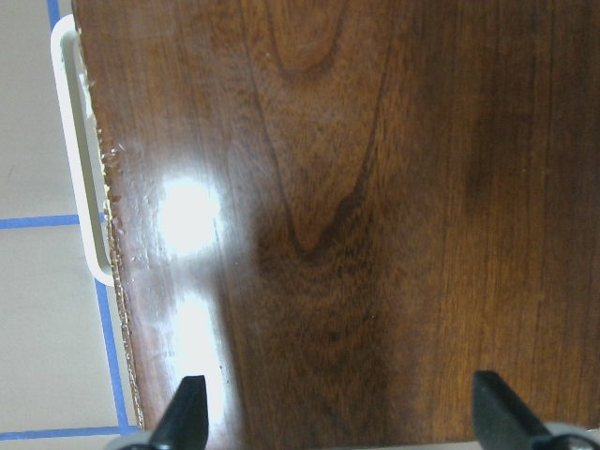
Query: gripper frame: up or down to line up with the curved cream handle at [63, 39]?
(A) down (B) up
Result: B
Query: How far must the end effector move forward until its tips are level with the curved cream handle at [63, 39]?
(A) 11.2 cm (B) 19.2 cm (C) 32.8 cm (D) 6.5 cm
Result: A
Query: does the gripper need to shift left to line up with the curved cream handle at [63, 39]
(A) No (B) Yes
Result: B
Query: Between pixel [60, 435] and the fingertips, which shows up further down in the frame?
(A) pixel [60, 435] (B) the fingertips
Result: A
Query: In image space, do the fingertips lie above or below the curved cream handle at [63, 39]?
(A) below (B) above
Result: A
